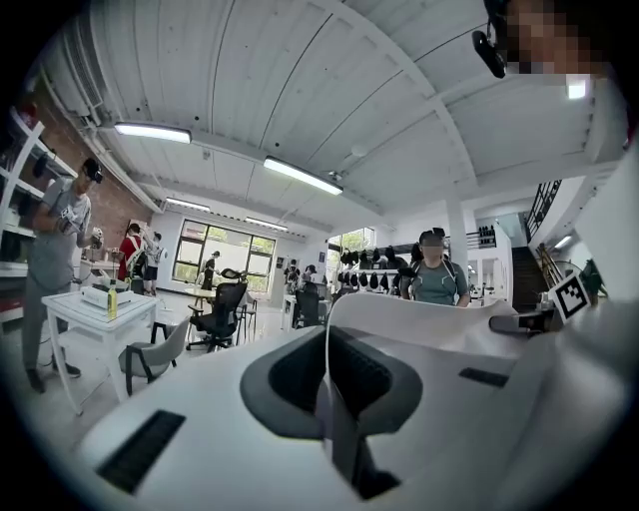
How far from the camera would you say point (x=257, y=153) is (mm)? 1765 millimetres
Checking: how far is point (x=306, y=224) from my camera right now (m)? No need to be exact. 4.17 metres
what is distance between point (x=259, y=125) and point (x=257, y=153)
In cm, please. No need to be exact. 41 centimetres
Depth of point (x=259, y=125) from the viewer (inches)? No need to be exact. 55 inches
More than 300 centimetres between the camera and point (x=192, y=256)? Yep
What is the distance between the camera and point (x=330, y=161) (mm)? 1978 millimetres
